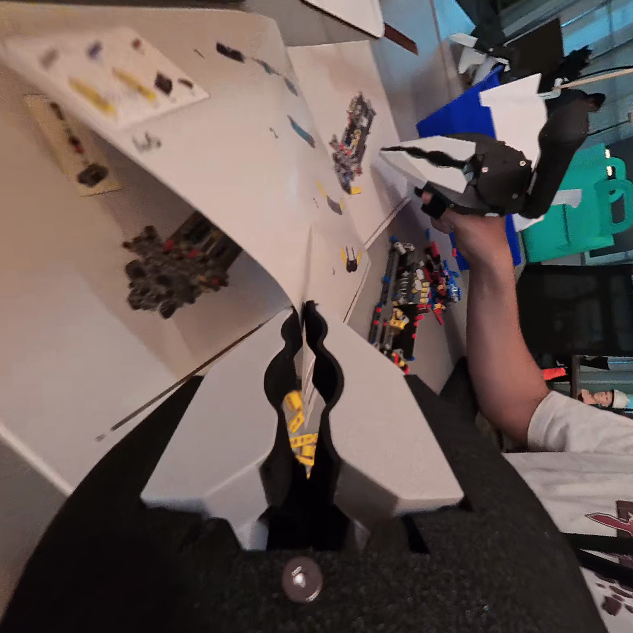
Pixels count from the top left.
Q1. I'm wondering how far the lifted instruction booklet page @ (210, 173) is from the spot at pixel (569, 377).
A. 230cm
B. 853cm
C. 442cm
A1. C

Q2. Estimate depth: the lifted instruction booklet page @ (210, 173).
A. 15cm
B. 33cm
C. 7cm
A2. A

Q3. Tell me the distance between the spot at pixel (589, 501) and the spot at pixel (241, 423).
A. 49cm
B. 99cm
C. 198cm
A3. A

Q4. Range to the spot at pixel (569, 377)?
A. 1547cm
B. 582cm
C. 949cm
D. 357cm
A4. D

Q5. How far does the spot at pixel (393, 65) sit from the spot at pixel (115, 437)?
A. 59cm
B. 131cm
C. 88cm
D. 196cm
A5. A

